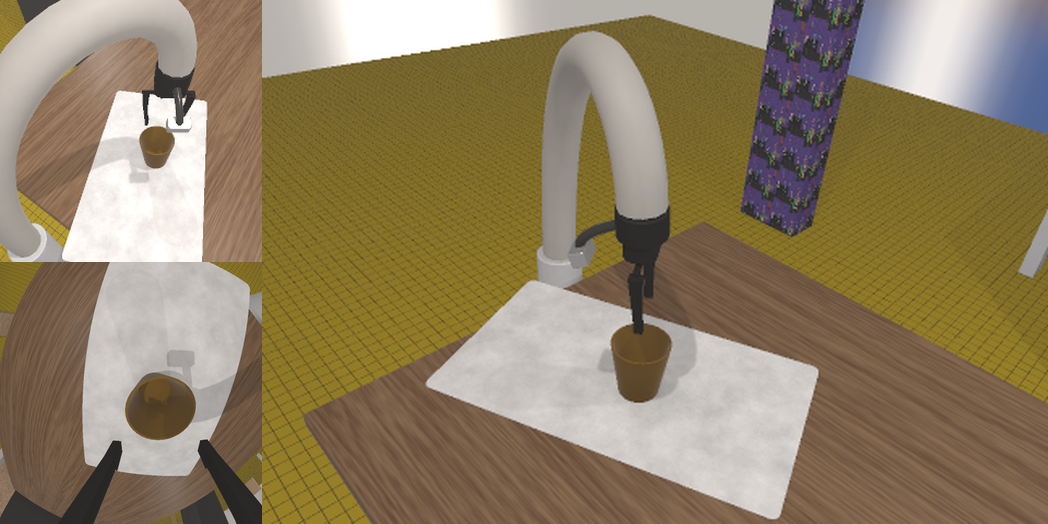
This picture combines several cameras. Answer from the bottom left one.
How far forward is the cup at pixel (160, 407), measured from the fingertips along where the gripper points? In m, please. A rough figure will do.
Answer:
0.14
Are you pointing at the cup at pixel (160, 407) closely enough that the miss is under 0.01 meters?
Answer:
no
